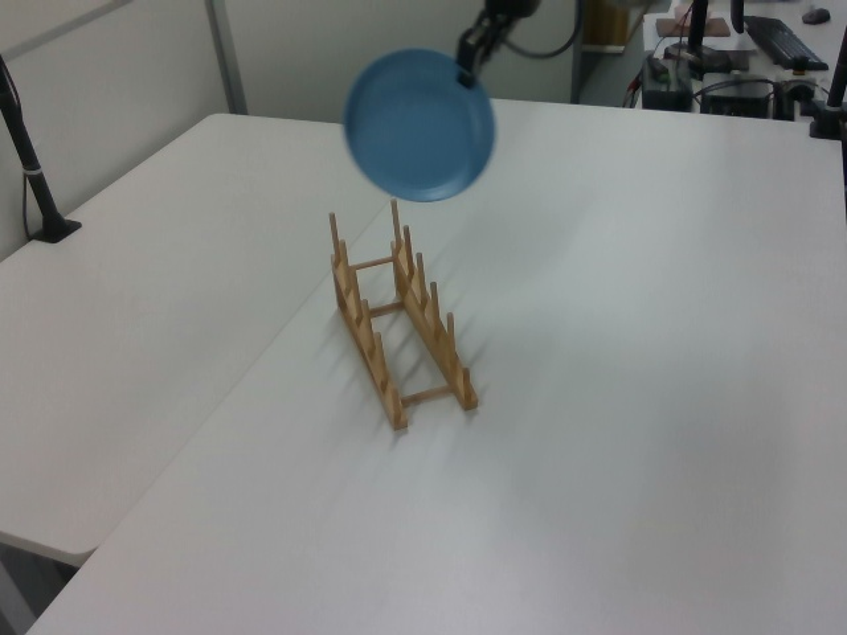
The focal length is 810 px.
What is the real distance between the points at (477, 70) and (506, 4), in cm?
11.5
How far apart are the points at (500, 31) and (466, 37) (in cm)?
4.8
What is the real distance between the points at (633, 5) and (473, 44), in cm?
20.5
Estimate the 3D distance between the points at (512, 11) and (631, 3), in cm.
16.9
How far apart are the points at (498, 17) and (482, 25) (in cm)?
2.1
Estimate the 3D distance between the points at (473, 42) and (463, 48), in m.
0.02
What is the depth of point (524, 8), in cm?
93.0
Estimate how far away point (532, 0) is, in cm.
92.4
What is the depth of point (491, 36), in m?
0.97
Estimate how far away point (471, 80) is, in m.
1.04
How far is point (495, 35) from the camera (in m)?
0.97
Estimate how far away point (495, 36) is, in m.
0.97
